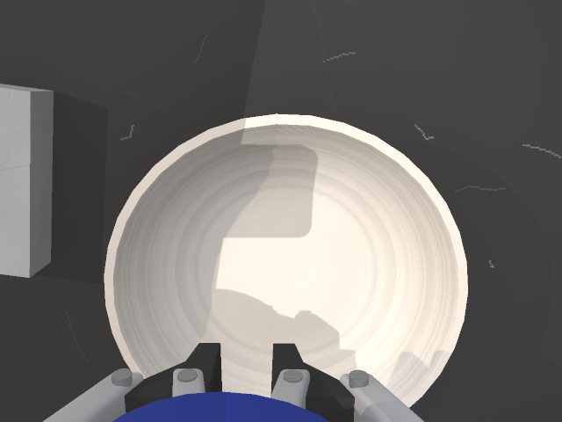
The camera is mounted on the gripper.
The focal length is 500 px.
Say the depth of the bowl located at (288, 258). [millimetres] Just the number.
184

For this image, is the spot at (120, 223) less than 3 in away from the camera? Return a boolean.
false

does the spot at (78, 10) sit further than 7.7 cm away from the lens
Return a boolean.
true

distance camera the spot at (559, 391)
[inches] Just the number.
8

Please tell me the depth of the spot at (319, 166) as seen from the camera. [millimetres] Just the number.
170

